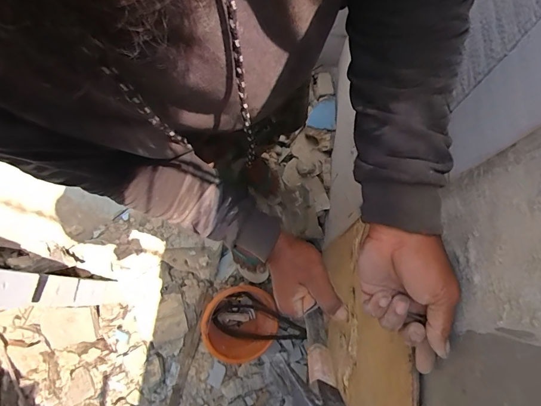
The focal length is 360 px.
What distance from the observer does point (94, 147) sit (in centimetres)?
32.0

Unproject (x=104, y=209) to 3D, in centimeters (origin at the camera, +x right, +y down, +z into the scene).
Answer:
(-57.0, 2.2, 122.5)

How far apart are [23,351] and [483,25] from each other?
1.653 meters

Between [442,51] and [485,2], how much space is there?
0.354 ft

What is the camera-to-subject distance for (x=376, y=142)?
1.150 ft

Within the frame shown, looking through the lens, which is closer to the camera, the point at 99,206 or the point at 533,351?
the point at 533,351

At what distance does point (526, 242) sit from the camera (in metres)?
0.269

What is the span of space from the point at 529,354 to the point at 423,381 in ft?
0.629

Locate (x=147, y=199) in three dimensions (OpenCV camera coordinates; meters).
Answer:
(-0.153, -0.004, 0.445)

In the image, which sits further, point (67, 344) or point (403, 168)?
point (67, 344)

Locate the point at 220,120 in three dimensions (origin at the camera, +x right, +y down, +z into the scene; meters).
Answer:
(-0.057, -0.093, 0.400)

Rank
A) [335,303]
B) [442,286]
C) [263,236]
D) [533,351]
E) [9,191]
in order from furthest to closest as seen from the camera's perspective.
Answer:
[9,191] > [263,236] > [335,303] > [442,286] > [533,351]

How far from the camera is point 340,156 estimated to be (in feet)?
4.757

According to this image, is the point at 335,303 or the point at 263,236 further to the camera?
the point at 263,236

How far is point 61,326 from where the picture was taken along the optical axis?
1.298 m

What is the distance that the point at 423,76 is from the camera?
32.7cm

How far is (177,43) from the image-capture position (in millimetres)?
245

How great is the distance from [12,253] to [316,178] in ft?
3.629

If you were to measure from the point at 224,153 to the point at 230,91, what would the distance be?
1.270 ft

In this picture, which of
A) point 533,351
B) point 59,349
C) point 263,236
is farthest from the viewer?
point 59,349

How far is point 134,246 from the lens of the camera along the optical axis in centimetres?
122.6

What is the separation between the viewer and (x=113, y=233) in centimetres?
122.0

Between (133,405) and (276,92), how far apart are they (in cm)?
130.4
